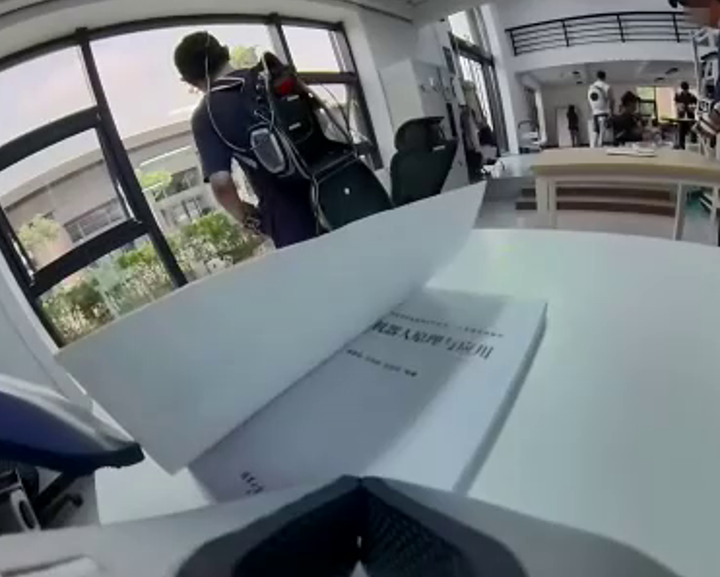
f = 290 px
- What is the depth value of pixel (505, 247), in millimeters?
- 381 millimeters.
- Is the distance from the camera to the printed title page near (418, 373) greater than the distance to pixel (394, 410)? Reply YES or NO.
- YES.
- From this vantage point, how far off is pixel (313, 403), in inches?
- 7.3 inches.
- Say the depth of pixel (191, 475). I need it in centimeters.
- 15.9 centimeters.
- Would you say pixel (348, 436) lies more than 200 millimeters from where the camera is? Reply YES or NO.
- NO.
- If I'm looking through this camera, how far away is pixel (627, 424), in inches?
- 4.6 inches.
